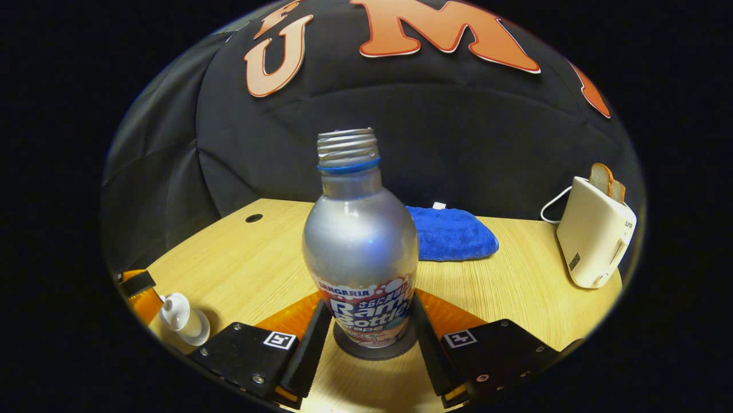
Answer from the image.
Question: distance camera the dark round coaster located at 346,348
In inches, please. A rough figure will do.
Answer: It's about 5 in away.

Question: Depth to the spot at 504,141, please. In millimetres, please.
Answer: It's roughly 234 mm from the lens.

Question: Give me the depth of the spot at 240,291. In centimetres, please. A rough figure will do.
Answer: 21 cm, roughly.

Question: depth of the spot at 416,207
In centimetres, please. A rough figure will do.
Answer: 35 cm or so.

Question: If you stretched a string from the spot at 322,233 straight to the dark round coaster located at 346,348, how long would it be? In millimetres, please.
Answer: Roughly 147 mm in a straight line.

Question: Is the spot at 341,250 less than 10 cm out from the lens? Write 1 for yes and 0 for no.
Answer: 1

